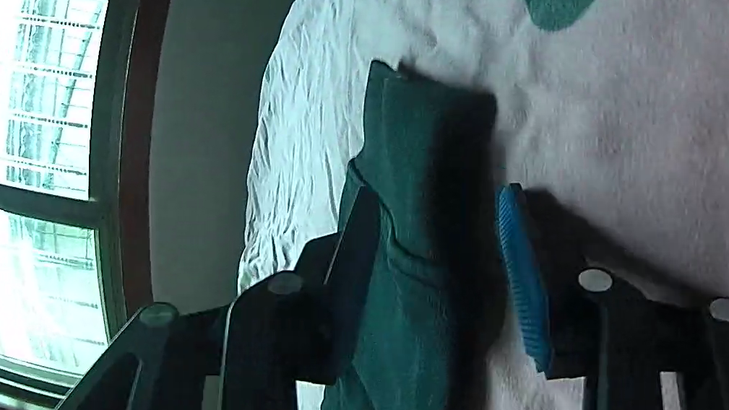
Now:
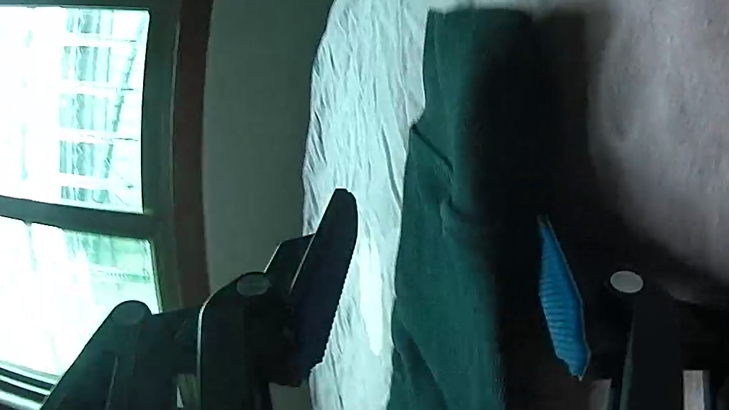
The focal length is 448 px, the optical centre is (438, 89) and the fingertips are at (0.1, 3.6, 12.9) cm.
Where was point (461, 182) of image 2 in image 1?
[403, 223]
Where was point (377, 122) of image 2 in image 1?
[321, 143]
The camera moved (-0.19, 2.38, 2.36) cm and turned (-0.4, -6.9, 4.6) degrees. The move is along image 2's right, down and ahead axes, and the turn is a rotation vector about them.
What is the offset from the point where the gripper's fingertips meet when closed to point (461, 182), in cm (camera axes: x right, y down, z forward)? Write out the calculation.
In image 1: (403, 223)
Lens distortion: too large to triangulate
Depth: about 13.5 cm
Right of the camera = (x - centre x) * depth / focal length = (461 - 438) * 13.5 / 448 = 0.7 cm
Down from the camera = (y - centre y) * depth / focal length = (182 - 89) * 13.5 / 448 = 2.8 cm
Offset = (right, down, depth) - fingertips = (0.7, 2.8, 13.5) - (0.1, 3.6, 12.9) = (0.6, -0.8, 0.6) cm
Between the fingers? maybe
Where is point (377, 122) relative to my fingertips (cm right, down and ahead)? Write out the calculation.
In image 1: (321, 143)
Lens distortion: too large to triangulate
Depth: about 36.2 cm
Right of the camera = (x - centre x) * depth / focal length = (377 - 438) * 36.2 / 448 = -4.9 cm
Down from the camera = (y - centre y) * depth / focal length = (122 - 89) * 36.2 / 448 = 2.7 cm
Offset = (right, down, depth) - fingertips = (-4.9, 2.7, 36.2) - (0.1, 3.6, 12.9) = (-5.0, -0.9, 23.3) cm
Between the fingers? no
